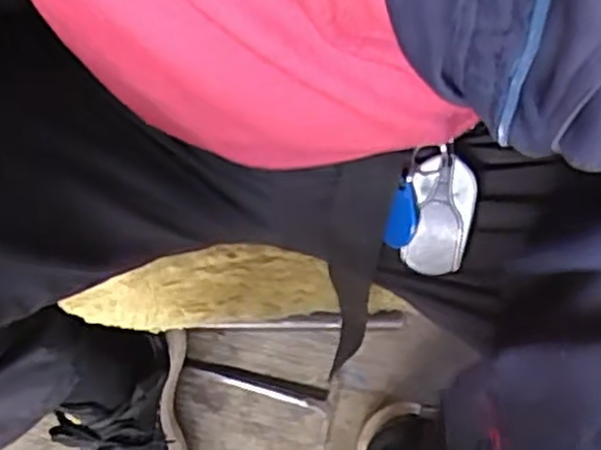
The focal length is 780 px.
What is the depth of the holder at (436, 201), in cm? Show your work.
Endpoints: (450, 143), (417, 272)
Physical size ≈ 7.1 cm
Size in the image = sqrt((450 - 417)^2 + (272 - 143)^2) = 133 px
Distance from the camera = focal length * physical size / size in the image = 780 * 7.1 / 133 = 41.6 cm
